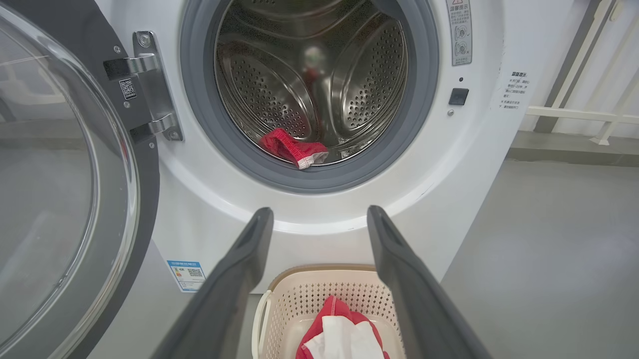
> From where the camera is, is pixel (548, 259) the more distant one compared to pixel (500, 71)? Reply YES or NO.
YES.
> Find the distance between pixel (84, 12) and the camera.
Approximately 18.6 cm.
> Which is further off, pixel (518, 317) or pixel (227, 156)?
Pixel (518, 317).
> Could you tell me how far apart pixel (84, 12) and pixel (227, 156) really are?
Approximately 20.3 cm.
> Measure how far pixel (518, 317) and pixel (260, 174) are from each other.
Approximately 60.2 cm.
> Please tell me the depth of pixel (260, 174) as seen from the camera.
Approximately 37.2 cm.
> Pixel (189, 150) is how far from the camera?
Approximately 34.8 cm.
